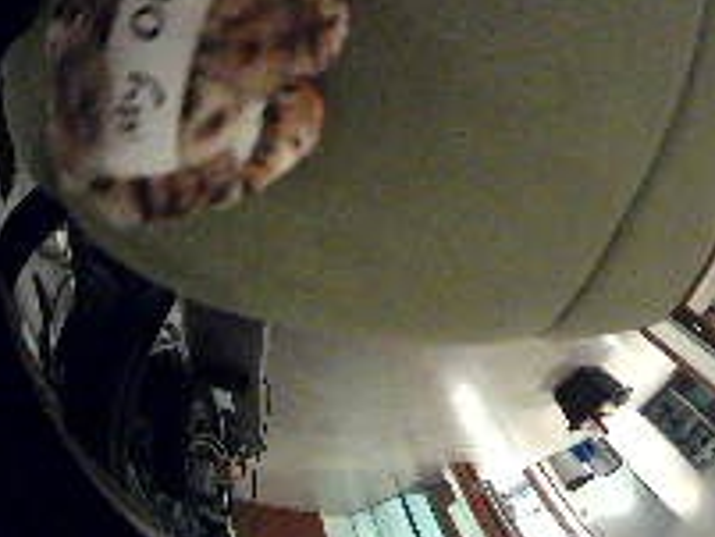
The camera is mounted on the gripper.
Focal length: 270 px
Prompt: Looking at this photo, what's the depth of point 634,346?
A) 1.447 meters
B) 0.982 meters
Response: A)

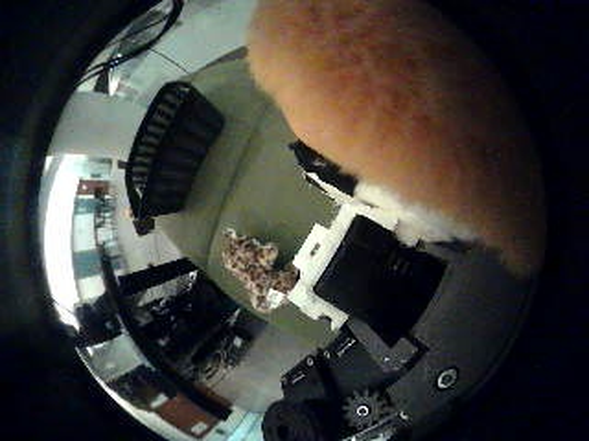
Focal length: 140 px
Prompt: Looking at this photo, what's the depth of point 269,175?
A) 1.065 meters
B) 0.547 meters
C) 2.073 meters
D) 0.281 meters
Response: D)

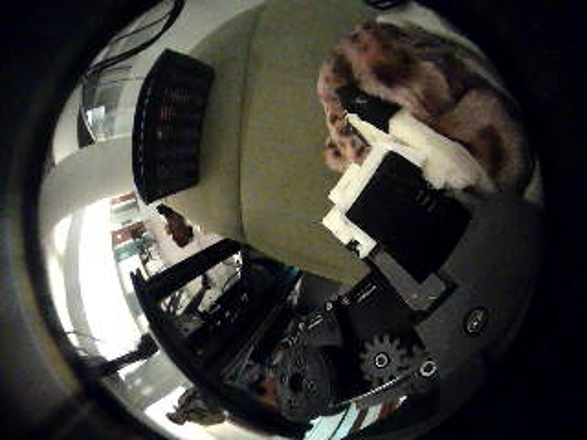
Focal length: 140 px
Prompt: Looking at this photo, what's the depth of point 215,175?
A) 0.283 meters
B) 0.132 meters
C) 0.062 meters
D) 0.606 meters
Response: A)

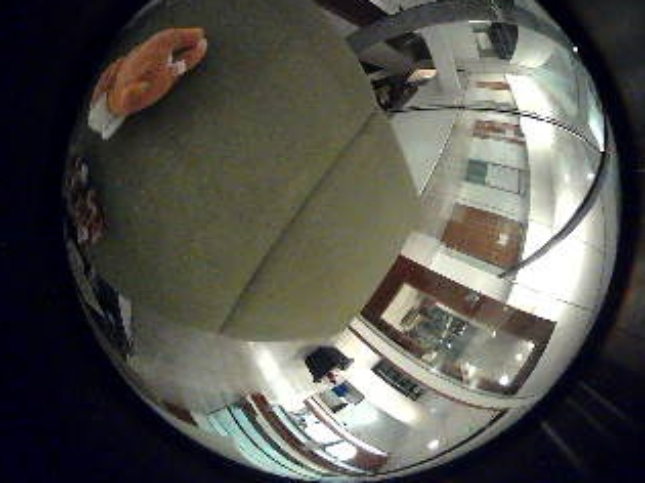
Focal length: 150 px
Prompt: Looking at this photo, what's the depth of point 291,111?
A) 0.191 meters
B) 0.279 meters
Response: A)

